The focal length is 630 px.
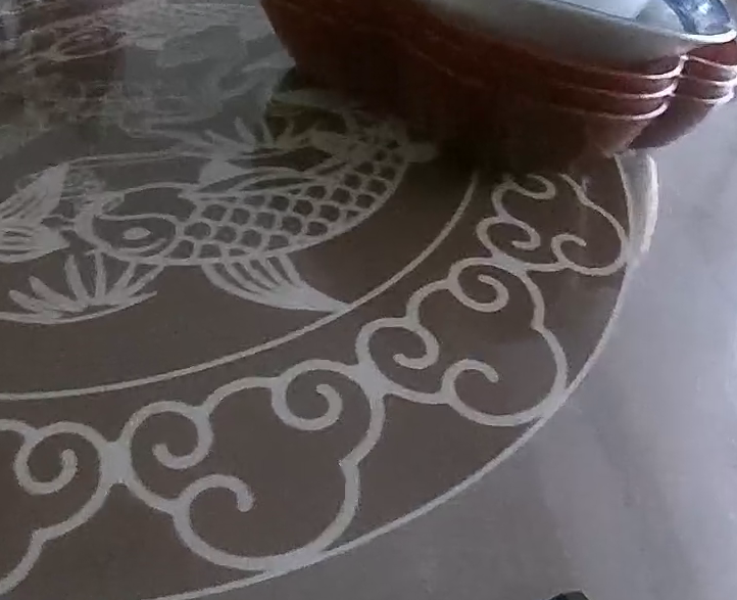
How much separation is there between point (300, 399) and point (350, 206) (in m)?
0.066

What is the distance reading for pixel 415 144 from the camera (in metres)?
0.206

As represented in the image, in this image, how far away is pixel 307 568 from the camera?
0.112 metres

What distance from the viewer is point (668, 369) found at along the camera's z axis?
0.524 feet

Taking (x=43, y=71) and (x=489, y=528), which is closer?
(x=489, y=528)

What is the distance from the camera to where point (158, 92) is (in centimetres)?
21.3

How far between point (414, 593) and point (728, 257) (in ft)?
0.545

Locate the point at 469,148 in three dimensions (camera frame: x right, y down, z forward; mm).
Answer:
(32, -48, 192)

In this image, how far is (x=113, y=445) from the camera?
123mm

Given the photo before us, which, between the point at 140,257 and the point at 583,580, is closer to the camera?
the point at 583,580

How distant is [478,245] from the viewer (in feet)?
0.583

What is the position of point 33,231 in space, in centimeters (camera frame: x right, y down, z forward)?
(-9.4, -2.3, 16.1)

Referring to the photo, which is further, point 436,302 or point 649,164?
point 649,164

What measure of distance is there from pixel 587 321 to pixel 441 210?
0.174 ft

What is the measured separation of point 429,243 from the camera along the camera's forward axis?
175mm

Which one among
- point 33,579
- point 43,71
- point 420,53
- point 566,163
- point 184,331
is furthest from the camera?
point 43,71

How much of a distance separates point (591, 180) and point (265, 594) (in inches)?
6.79

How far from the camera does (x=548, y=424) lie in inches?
5.58

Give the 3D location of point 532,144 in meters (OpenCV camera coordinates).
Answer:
(0.049, -0.047, 0.181)

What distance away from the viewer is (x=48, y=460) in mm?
118

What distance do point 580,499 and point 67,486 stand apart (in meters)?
0.112

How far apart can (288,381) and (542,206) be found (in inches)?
4.10

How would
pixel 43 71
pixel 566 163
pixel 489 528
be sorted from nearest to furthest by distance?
1. pixel 489 528
2. pixel 566 163
3. pixel 43 71
